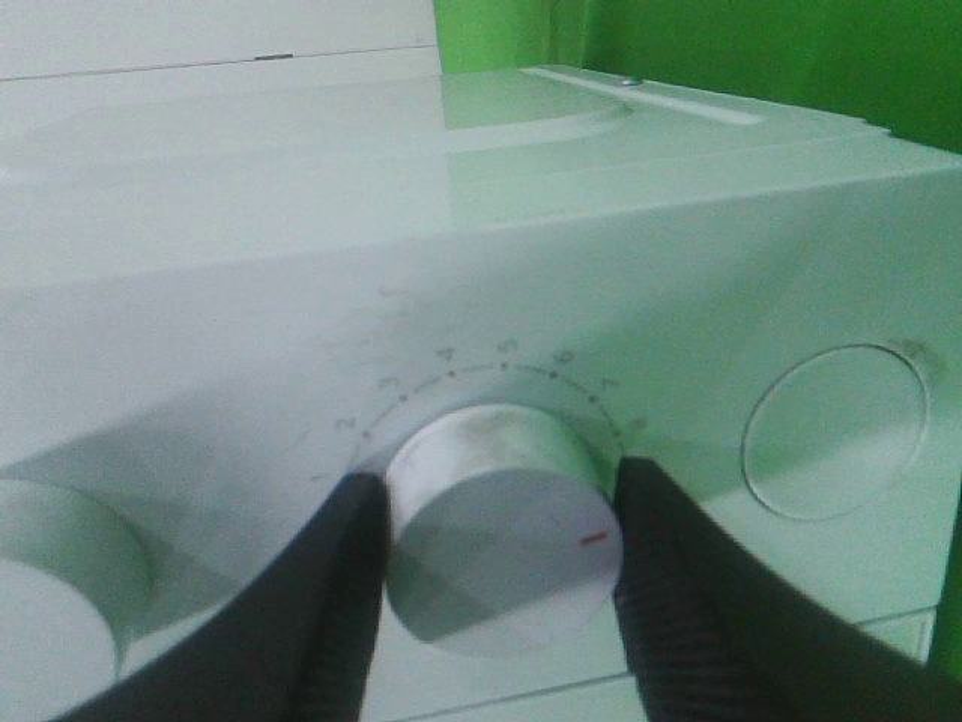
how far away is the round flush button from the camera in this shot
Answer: ~127 millimetres
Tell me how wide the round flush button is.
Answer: ~34 millimetres
